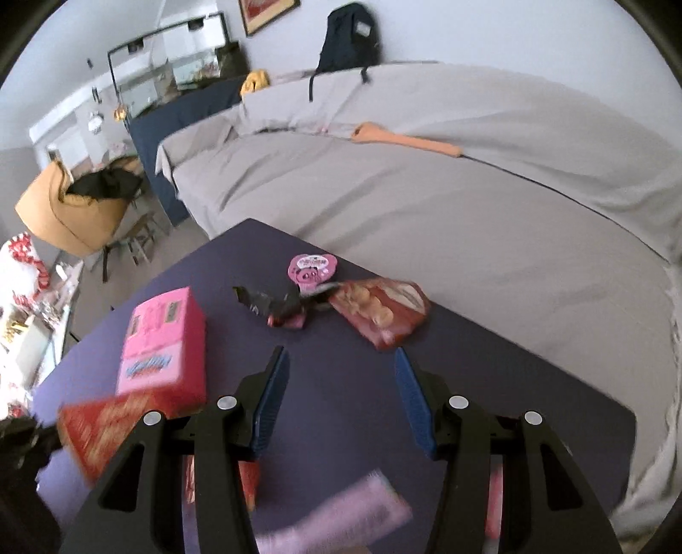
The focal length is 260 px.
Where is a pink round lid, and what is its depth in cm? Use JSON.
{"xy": [310, 266], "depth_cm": 27.5}
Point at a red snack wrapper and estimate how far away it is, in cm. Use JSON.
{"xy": [379, 310], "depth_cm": 22.1}
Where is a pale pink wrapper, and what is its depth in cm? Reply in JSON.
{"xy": [341, 512], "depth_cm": 11.9}
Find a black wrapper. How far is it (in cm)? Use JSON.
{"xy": [273, 305], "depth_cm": 23.0}
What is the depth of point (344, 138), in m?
0.892
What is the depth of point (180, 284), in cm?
31.0
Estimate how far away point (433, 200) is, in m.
0.424
